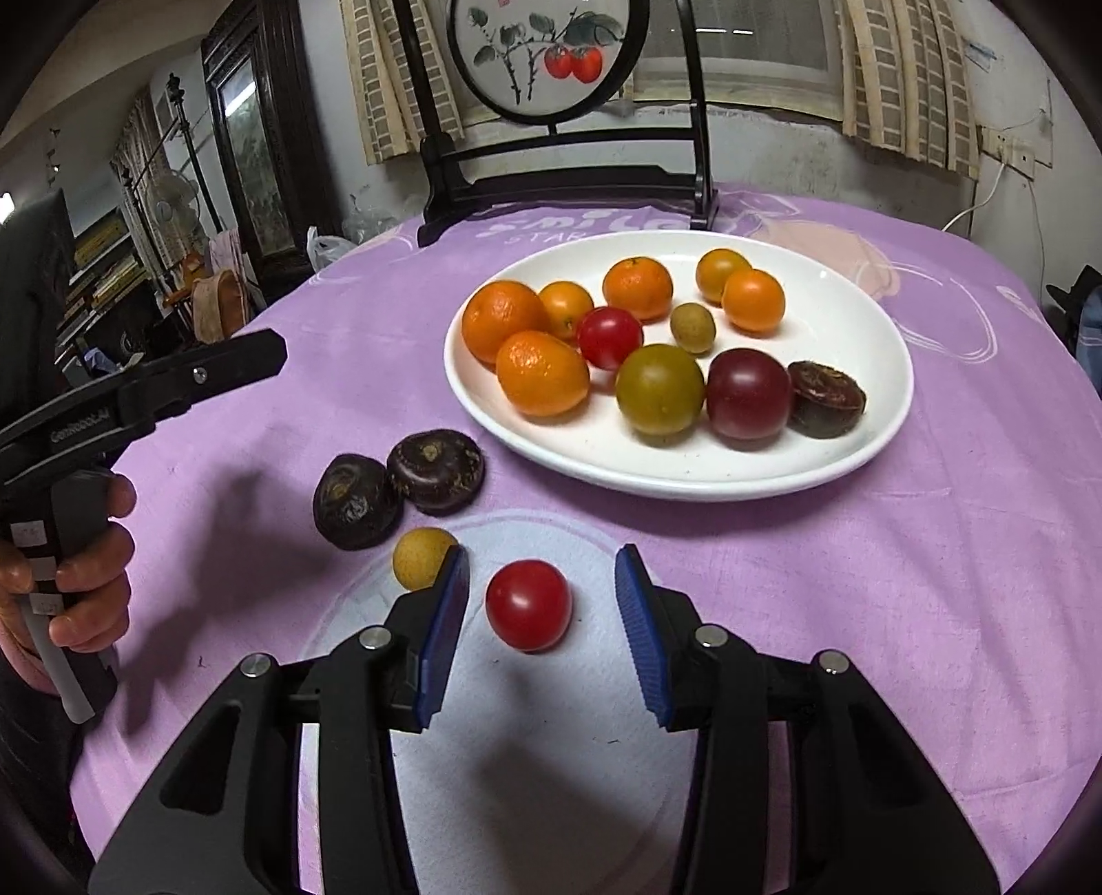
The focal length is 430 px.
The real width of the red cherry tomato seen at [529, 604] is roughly 0.027 m.
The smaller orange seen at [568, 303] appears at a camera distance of 0.219 m.
